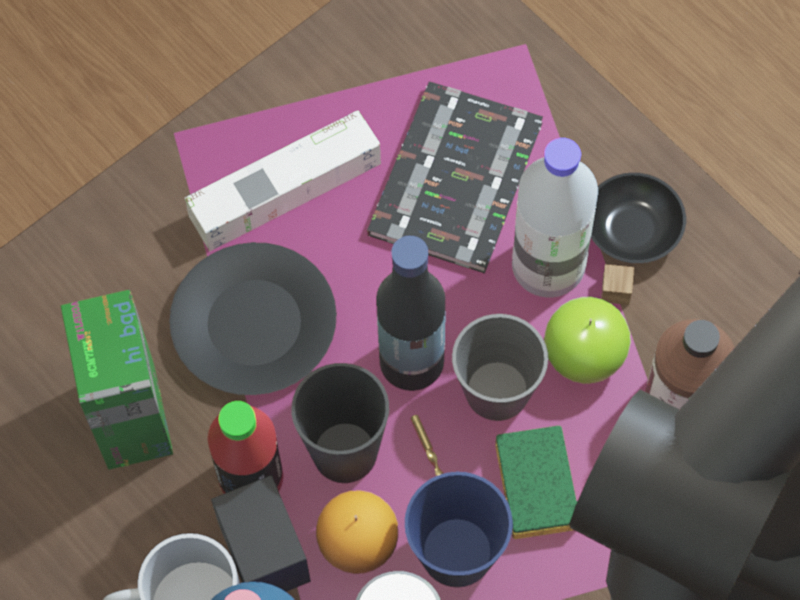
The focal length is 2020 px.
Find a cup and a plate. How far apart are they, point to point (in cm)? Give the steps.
Cup: pixel (499, 365), depth ≈ 185.7 cm
Plate: pixel (253, 318), depth ≈ 187.9 cm
Gap in the image plane ≈ 23.2 cm
Depth gap = 187.9 - 185.7 = 2.2 cm
Distance = √(gap in the image plane² + depth gap²) = √(23.2² + 2.2²) = 23.3 cm
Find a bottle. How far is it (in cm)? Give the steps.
Location: (411, 319)
Edge pixels: (377, 313), (444, 313)
Apparent size = 444 - 377 = 67 px
Actual size ≈ 5.7 cm
Depth = focal length · actual size / apparent size = 2020 · 5.7 / 67 = 171.9 cm
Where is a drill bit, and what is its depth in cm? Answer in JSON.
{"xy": [425, 443], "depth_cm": 182.2}
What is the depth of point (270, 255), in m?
1.90
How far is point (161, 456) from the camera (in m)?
1.82
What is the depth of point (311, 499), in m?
1.81
